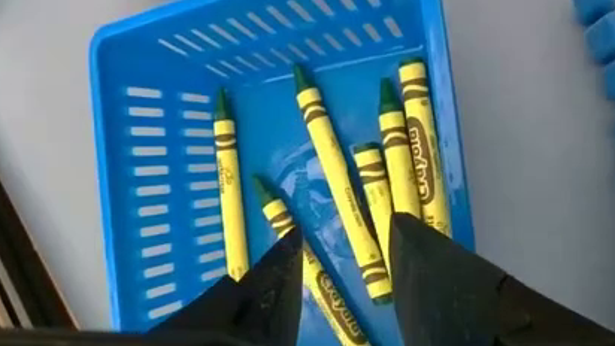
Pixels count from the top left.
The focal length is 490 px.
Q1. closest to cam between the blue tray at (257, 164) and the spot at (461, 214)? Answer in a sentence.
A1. That would be the spot at (461, 214).

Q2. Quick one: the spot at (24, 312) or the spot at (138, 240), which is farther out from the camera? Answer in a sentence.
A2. I'd go with the spot at (24, 312).

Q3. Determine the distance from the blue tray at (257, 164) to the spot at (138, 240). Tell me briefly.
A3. Somewhere around 5.6 centimeters.

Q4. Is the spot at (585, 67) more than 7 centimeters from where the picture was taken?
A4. yes

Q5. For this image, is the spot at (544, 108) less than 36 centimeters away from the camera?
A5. yes

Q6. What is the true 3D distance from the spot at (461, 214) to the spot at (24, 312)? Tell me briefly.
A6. Just about 22.7 centimeters.

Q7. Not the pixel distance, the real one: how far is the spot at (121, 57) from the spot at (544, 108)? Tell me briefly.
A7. ~13.9 centimeters

